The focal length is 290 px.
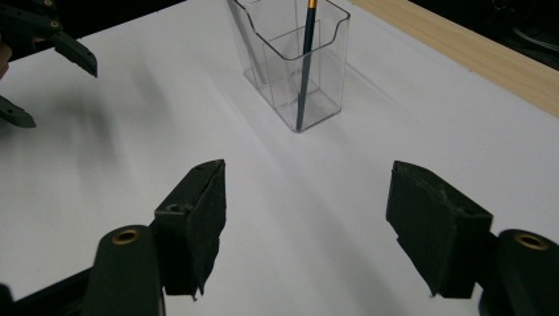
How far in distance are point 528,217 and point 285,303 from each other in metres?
0.190

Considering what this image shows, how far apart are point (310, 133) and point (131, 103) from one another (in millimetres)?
222

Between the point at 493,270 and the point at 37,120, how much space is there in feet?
1.473

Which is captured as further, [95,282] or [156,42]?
[156,42]

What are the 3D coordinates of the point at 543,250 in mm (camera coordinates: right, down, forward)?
(56, 19, 60)

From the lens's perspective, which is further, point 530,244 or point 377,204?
point 377,204

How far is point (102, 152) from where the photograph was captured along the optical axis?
0.304 m

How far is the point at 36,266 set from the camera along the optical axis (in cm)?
23.6

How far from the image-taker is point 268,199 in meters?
0.247

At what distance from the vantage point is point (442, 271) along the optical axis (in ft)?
0.234

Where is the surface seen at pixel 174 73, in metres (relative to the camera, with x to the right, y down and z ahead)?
(-0.135, -0.112, 0.370)

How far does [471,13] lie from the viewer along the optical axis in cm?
115.8

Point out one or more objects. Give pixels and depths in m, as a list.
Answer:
- holder [297, 59]: 0.218 m

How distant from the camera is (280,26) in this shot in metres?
0.285

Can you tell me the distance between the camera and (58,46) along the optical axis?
25.6 centimetres

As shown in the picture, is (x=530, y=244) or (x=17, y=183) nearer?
(x=530, y=244)

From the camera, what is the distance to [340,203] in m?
0.237

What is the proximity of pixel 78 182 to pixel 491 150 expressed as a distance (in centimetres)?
38.8
